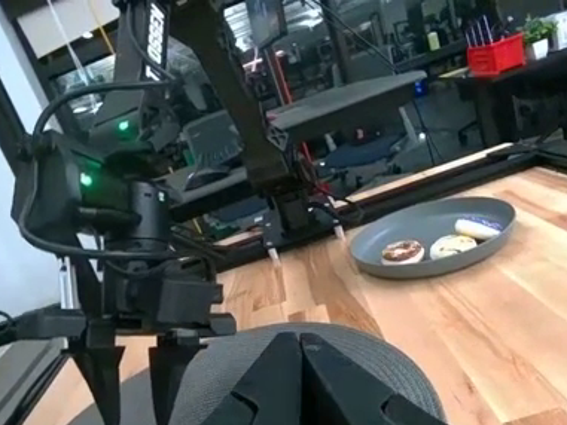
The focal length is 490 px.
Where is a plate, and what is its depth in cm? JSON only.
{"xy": [421, 223], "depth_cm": 64.8}
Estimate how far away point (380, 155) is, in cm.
317.8
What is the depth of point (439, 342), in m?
0.406
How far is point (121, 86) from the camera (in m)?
0.419
